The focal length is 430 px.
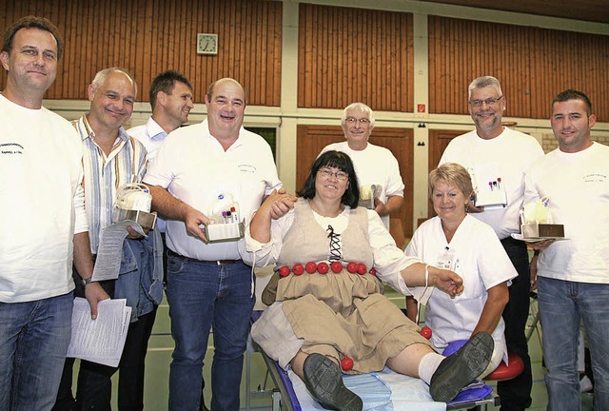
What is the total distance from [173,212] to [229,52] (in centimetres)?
721

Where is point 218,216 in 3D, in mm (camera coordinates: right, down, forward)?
(-446, 57, 2225)

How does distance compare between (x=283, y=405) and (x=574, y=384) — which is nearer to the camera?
(x=574, y=384)

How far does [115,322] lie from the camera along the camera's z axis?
2.07 metres

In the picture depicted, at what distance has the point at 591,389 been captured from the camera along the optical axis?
3479mm

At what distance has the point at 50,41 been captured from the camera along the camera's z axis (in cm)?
186

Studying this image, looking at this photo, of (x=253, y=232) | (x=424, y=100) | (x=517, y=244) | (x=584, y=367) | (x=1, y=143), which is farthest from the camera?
(x=424, y=100)

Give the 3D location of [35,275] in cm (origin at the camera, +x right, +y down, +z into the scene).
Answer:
(-108, 28, 173)

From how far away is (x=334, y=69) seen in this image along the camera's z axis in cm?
906

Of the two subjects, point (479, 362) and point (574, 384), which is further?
point (574, 384)

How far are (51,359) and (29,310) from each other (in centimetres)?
25

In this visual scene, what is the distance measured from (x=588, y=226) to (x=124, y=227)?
2.59 m

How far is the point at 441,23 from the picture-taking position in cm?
946

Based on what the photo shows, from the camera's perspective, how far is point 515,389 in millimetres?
2918

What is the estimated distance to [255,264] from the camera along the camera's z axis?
2453mm

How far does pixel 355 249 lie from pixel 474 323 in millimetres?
798

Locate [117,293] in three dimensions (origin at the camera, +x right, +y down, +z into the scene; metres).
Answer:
(-0.99, 0.47, 2.27)

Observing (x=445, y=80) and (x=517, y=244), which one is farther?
(x=445, y=80)

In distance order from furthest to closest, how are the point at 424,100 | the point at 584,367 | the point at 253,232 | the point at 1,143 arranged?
the point at 424,100, the point at 584,367, the point at 253,232, the point at 1,143

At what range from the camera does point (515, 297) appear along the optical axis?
3000 millimetres

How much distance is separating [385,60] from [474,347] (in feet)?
27.8

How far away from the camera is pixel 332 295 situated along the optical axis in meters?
2.32

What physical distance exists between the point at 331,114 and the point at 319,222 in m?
6.81
